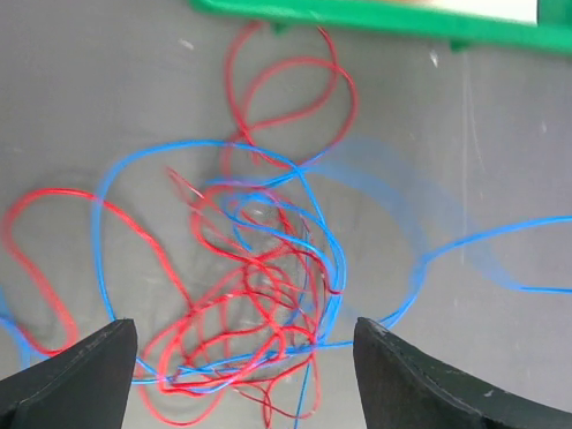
Compared with the fingertips, the green plastic tray at <570, 17> sits off to the side by 23.5 centimetres right.
The axial distance from the jaws to the green plastic tray at <570, 17> is 26.7 centimetres.
